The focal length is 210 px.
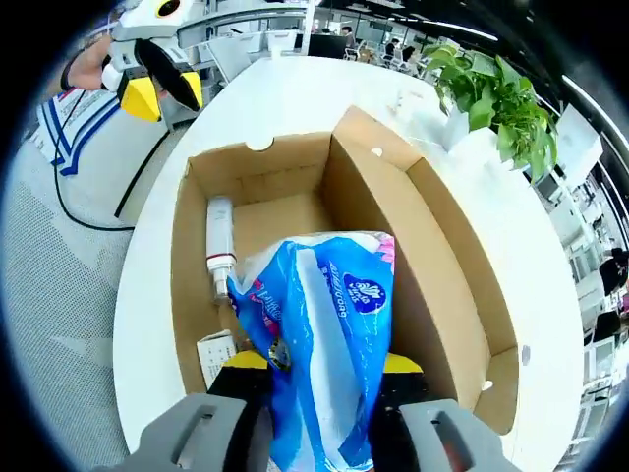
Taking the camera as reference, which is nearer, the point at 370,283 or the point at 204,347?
the point at 370,283

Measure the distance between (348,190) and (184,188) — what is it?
0.153 m

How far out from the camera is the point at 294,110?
15.16 inches

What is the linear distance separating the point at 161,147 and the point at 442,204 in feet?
7.628

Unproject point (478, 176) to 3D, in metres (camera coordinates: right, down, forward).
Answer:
(0.386, -0.192, 0.385)

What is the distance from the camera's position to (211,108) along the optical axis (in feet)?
1.237

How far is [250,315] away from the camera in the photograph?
9.3 centimetres

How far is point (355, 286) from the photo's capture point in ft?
0.253

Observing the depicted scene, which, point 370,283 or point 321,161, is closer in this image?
point 370,283

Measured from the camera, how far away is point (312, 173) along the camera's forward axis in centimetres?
23.2

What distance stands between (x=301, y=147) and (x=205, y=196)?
11.9 centimetres

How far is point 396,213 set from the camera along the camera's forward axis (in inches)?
6.50

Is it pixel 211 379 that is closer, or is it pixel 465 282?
pixel 211 379

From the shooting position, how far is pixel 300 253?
3.27 inches

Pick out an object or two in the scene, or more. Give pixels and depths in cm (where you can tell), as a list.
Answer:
- open brown cardboard shoe box [295, 177]: 23.0 cm
- white bottle [218, 241]: 18.5 cm
- potted green plant [496, 98]
- small card [214, 356]: 10.8 cm

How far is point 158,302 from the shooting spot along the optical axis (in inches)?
6.81

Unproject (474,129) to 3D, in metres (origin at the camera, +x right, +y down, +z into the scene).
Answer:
(0.262, -0.215, 0.240)
